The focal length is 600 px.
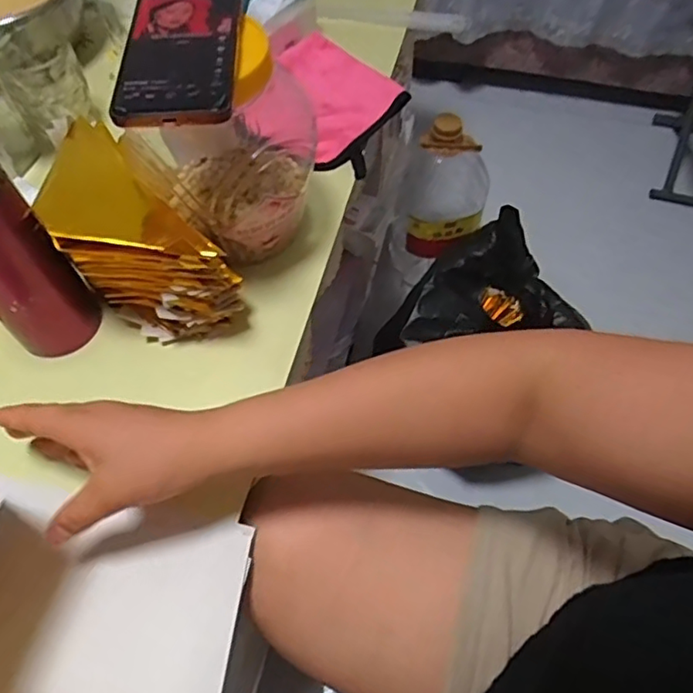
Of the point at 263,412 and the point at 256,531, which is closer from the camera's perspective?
the point at 263,412

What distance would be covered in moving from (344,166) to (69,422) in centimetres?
36.0

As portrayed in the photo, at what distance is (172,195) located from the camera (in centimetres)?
51.1

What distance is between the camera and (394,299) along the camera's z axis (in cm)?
112.4

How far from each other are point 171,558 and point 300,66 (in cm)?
52.1

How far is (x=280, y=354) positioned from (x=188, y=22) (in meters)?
0.265

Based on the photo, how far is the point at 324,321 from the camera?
0.915 m

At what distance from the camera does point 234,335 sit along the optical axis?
1.705 feet

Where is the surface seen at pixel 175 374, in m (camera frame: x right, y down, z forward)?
(-0.144, 0.023, 0.512)

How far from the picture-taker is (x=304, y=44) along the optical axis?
66.7cm

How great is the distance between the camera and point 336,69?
0.651 m

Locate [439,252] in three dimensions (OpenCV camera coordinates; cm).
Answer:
(16.3, -16.5, 102.5)

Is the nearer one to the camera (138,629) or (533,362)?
(533,362)

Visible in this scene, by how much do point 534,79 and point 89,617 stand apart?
1415 millimetres

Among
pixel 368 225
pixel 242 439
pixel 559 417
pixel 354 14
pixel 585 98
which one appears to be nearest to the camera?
pixel 559 417

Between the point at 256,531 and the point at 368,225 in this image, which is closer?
the point at 256,531

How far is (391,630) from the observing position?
42.8 cm

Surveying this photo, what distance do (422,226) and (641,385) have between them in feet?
2.327

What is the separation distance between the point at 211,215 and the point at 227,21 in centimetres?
13.9

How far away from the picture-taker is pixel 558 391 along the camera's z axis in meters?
0.329

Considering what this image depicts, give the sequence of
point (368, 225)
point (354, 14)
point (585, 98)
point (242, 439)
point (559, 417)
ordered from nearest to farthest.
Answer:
point (559, 417)
point (242, 439)
point (354, 14)
point (368, 225)
point (585, 98)

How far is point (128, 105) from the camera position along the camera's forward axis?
0.372 m

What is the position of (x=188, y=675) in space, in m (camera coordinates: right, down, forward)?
(-0.098, 0.204, 0.387)
